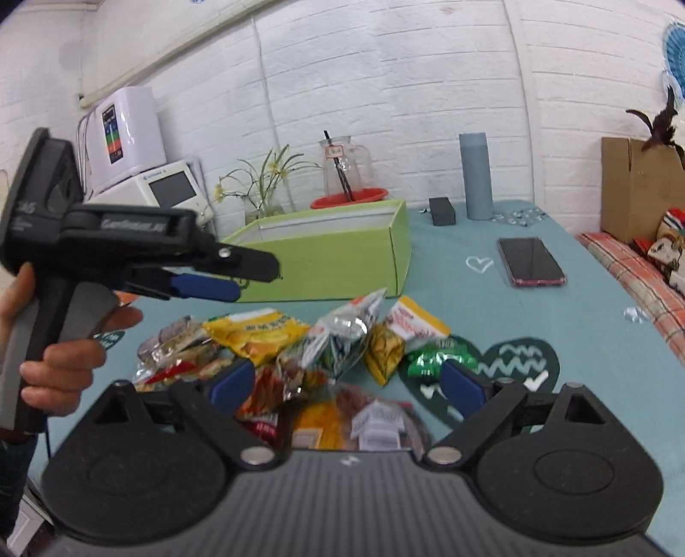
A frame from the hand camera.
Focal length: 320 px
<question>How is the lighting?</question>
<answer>Bright and fairly even</answer>
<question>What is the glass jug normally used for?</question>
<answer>Pouring</answer>
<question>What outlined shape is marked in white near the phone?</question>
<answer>Heart</answer>
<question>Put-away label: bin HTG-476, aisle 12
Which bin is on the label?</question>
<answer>Bin HTG-476</answer>
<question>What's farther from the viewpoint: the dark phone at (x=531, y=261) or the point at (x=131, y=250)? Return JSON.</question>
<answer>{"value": "dark phone at (x=531, y=261)"}</answer>
